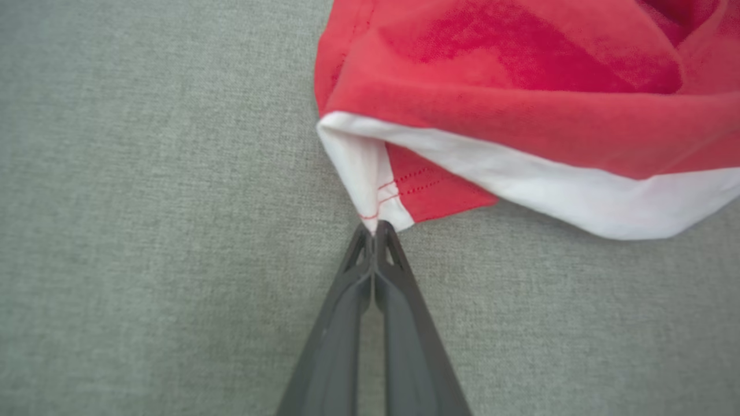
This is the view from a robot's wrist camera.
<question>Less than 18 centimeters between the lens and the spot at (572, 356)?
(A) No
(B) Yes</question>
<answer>B</answer>
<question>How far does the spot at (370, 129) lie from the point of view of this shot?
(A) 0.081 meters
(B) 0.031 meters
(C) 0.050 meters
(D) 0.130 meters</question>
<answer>A</answer>
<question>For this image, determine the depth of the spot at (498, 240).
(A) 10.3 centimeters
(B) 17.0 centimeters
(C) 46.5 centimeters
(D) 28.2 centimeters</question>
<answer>A</answer>
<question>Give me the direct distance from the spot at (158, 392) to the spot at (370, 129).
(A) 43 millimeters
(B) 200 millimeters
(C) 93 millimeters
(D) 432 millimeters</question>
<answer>C</answer>
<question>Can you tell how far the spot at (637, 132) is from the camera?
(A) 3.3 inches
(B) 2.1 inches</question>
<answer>A</answer>
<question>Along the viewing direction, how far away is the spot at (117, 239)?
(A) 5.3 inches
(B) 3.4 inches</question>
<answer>B</answer>
